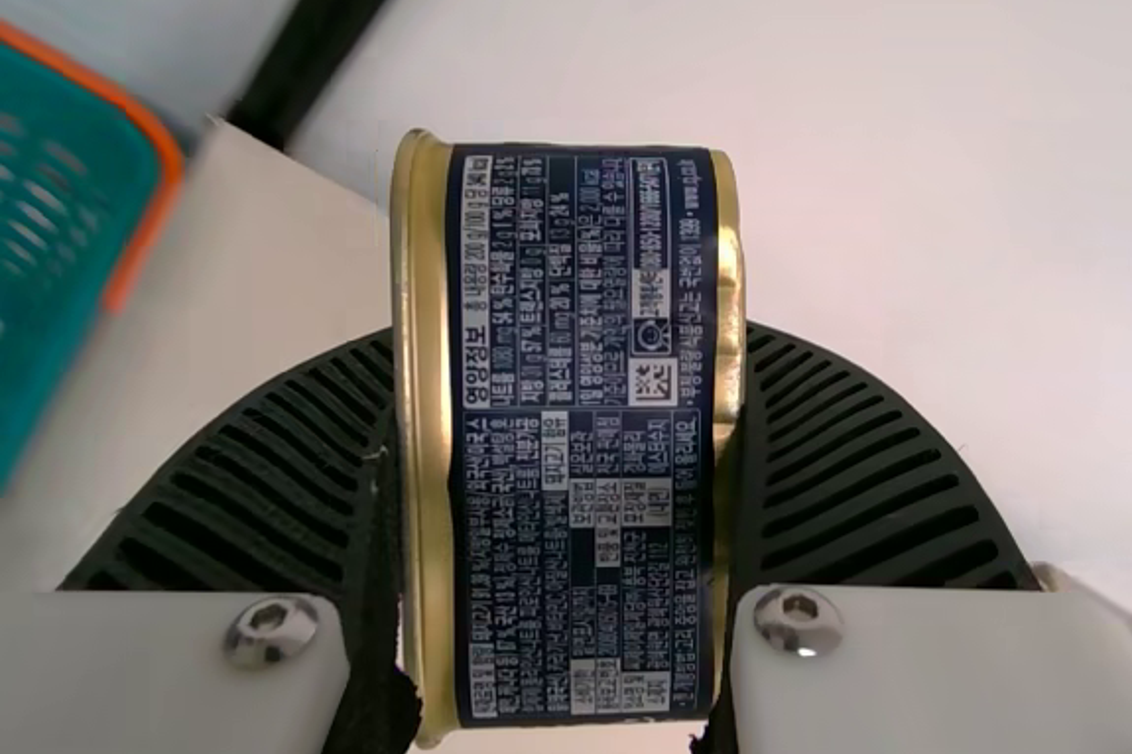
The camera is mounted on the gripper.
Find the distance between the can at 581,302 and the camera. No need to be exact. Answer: 10 cm
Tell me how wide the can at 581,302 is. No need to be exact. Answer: 4 cm
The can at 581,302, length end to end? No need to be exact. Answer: 8 cm
